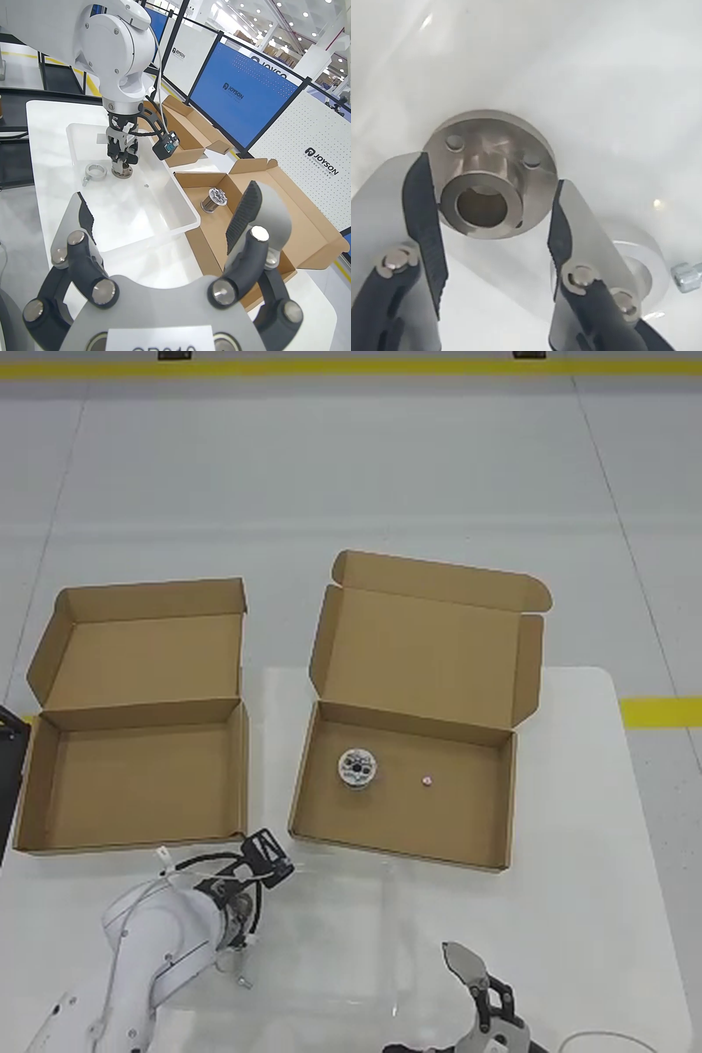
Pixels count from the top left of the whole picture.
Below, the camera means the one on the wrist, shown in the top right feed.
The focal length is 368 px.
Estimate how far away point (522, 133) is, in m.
0.134
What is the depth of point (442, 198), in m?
0.132
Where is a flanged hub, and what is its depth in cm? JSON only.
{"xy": [485, 145], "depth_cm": 13.2}
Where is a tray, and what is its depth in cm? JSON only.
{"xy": [677, 12], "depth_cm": 11.5}
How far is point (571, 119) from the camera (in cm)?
13.8
